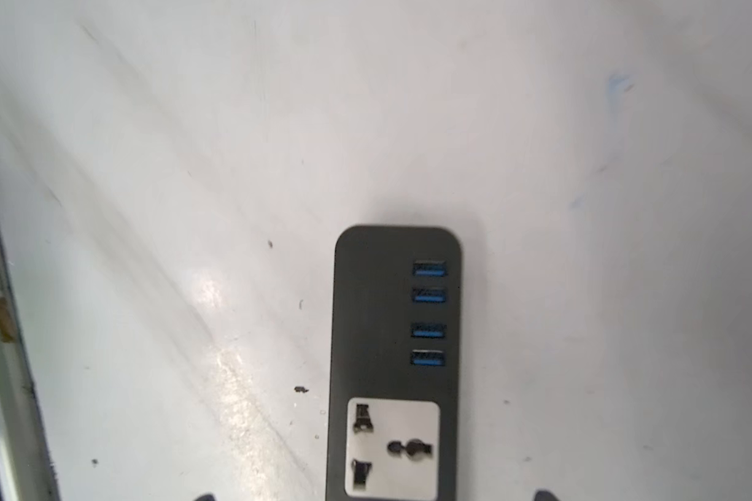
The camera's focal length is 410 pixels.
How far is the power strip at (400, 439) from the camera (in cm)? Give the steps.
True size ≈ 4.7 cm
Edges: (327, 438), (457, 441)
Apparent size = sqrt((457 - 327)^2 + (441 - 438)^2) = 130 px
Depth = focal length * true size / apparent size = 410 * 4.7 / 130 = 14.8 cm
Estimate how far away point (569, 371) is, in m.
0.169
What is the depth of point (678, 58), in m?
0.170
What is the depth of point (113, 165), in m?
0.184
